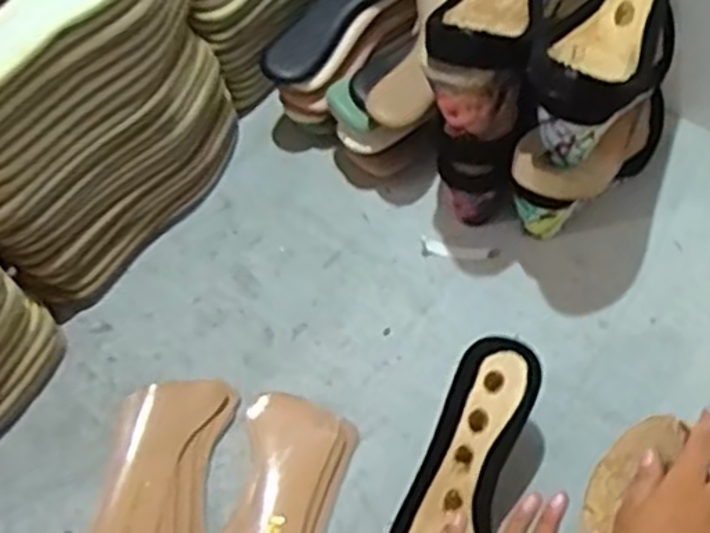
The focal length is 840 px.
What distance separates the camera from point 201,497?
66.9cm

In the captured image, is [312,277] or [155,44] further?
[312,277]

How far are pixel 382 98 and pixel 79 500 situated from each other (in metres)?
0.403

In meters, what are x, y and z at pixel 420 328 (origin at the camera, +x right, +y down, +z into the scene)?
(0.059, 0.054, 0.742)

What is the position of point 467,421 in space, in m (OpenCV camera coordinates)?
(0.083, 0.113, 0.613)

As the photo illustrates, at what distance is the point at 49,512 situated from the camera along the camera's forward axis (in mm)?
673

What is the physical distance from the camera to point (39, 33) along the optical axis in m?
0.608

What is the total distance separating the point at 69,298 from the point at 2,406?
103mm

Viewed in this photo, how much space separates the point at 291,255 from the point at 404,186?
0.427 feet

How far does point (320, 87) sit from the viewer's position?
0.797 m

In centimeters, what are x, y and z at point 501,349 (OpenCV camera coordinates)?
(11.0, 6.2, 61.8)

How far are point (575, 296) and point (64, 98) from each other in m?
0.438

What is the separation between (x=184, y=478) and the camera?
0.674 m

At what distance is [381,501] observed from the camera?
0.659 m

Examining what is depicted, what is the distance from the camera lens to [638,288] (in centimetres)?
73.6

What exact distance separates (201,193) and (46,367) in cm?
20.5

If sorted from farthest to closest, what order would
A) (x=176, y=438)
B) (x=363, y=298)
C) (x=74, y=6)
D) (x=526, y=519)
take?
(x=363, y=298) → (x=176, y=438) → (x=74, y=6) → (x=526, y=519)

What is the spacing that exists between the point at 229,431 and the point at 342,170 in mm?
276

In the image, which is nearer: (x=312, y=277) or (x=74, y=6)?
(x=74, y=6)

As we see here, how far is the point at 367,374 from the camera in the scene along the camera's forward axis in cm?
71.9

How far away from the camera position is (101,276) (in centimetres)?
77.3

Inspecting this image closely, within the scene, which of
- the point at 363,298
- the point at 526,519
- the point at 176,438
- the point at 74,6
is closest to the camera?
the point at 526,519

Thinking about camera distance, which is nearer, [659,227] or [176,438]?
[176,438]
